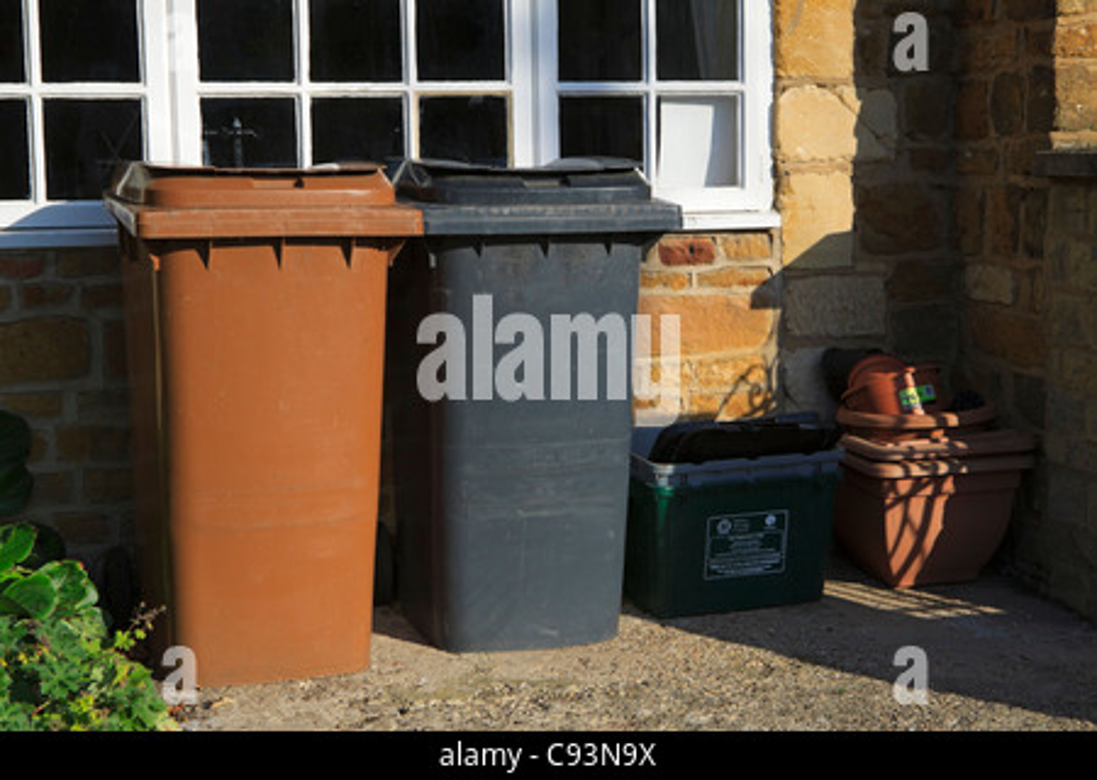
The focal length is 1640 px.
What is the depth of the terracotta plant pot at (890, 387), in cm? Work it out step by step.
Edges: (841, 397), (937, 394)
Actual span ~ 33.3 cm
Apparent span = sqrt((937 - 841)**2 + (397 - 394)**2) = 96 px
Depth = focal length * actual span / apparent span = 1640 * 33.3 / 96 = 568.9 cm
